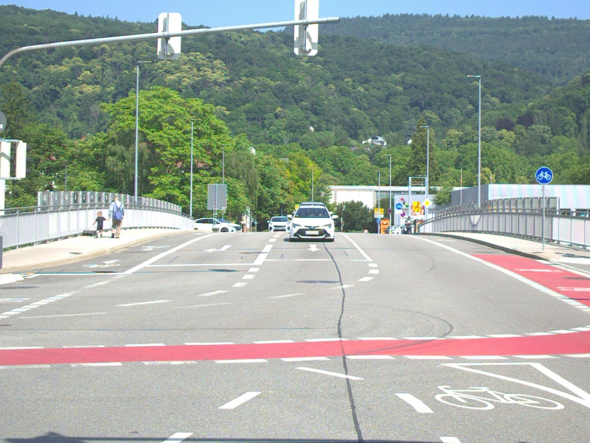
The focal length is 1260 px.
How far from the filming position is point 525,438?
8.74m

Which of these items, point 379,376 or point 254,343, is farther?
point 254,343

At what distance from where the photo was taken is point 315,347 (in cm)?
1434

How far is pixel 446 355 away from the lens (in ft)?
44.8

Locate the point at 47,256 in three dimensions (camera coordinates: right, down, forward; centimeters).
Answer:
(-712, 100, 3650)

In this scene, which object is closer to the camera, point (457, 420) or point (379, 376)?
point (457, 420)

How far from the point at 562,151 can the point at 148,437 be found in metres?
36.8

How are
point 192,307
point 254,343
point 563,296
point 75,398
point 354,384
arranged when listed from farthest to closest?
point 563,296 → point 192,307 → point 254,343 → point 354,384 → point 75,398

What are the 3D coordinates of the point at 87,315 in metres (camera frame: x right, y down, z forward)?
(-3.02, 1.36, 18.50)

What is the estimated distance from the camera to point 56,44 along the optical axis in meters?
28.8

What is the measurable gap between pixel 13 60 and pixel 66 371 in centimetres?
1806

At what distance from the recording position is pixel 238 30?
2836 cm

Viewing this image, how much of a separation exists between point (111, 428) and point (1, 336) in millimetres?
7142

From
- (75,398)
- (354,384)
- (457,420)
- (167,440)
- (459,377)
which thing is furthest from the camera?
(459,377)

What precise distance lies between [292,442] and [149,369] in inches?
165

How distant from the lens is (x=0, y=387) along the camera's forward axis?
11.0 metres

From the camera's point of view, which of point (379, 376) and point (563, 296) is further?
point (563, 296)

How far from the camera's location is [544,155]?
43868mm

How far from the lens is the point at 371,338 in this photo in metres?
15.2

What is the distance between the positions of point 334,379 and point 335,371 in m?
0.48

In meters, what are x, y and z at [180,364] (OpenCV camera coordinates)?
(-1.14, 1.42, 12.63)

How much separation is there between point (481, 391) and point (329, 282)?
51.9 ft

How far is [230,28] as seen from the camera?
2834cm
